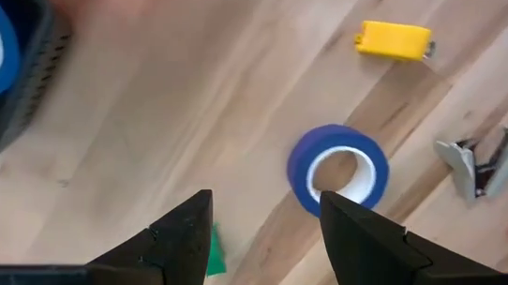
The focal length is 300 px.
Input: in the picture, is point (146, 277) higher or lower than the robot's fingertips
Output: Lower
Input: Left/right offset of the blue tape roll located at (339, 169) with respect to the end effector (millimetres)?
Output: Right: 61 millimetres
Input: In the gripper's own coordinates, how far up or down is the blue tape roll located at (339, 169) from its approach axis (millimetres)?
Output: Down: 28 millimetres
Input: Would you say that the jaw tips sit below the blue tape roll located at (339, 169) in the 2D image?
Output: Yes
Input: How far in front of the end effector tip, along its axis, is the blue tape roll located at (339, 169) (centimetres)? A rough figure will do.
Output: 11 centimetres
